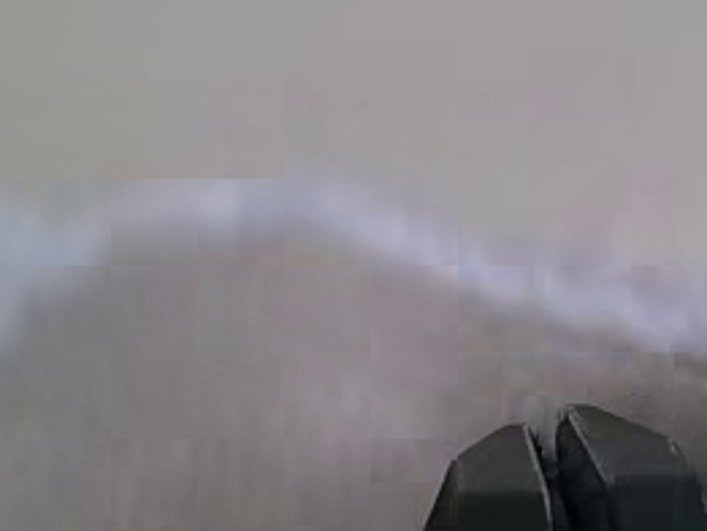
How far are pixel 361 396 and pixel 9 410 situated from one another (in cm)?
3.7

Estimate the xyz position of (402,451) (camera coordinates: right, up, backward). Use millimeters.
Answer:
(5, -18, -102)

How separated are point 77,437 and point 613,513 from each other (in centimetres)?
5.9

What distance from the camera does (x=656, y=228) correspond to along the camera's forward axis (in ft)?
0.48

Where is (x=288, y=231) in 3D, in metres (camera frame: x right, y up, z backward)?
(-0.007, 0.004, -0.131)

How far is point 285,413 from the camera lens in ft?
0.35

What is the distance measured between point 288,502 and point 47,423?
28 mm

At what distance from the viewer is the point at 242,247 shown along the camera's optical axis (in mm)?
130

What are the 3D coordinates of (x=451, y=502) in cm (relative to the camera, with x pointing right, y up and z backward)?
(0.7, -1.7, -7.6)

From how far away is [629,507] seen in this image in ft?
0.23

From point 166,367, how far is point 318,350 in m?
0.02

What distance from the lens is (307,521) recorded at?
0.318ft

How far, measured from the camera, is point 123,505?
3.98 inches

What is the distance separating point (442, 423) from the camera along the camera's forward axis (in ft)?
0.34

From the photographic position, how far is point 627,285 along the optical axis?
0.11 metres

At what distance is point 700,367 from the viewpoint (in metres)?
0.10
